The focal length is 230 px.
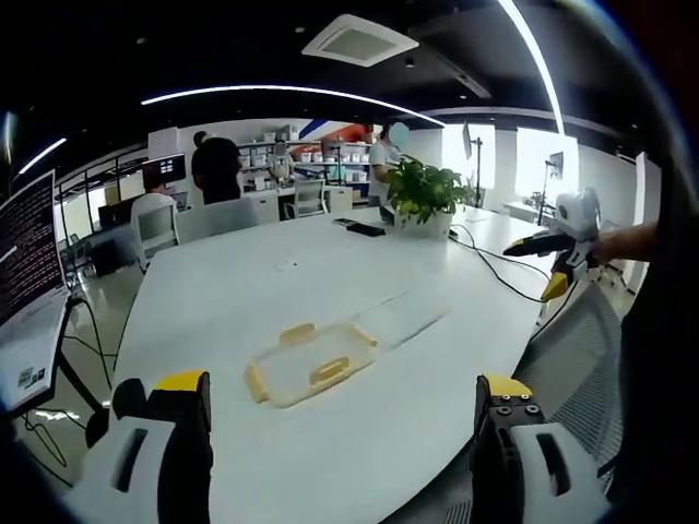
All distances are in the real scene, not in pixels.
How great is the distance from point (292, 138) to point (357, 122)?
2.06 meters

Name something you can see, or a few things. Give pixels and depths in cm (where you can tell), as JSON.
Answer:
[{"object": "potted plant", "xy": [425, 194], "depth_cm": 82.7}, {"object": "white table", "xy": [273, 295], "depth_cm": 50.5}, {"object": "monitor", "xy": [27, 240]}, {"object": "black cable", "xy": [495, 273]}, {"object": "dark phone", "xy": [368, 230], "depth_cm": 94.2}]

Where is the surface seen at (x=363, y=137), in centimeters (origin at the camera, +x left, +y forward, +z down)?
(-54.8, 654.7, -427.5)

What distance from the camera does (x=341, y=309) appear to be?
45.5 centimetres

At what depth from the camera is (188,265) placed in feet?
2.21

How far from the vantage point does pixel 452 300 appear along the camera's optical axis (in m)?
0.47

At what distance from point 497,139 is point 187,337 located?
20.881ft

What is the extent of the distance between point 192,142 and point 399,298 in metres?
6.32

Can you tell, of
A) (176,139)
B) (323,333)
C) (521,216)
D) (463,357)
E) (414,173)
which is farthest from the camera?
(176,139)

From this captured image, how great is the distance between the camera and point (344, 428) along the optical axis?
8.88 inches

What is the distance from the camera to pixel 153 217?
1.55m

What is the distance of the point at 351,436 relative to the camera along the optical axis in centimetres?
21.5

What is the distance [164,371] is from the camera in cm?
26.7

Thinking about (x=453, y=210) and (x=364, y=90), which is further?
(x=364, y=90)

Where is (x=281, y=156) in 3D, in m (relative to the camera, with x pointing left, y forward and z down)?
(1.453, 4.602, -2.541)

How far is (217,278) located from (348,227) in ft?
1.99

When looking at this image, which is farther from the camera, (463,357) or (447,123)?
(447,123)

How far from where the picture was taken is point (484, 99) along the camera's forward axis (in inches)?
134.91
